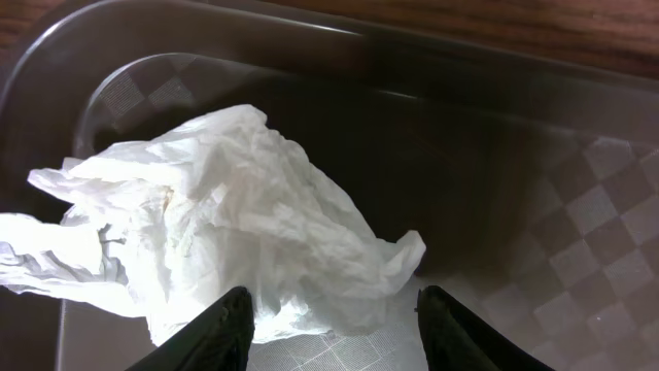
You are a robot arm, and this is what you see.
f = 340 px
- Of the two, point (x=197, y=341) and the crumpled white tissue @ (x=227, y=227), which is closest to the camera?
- Point (x=197, y=341) is closest.
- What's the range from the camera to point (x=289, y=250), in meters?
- I'd estimate 0.090 m.
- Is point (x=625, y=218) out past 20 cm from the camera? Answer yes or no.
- no
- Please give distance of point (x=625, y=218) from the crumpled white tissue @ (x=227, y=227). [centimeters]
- My estimate is 12.3 cm.
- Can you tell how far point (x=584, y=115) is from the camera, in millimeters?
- Around 101 mm.
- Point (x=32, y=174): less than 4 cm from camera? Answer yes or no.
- no
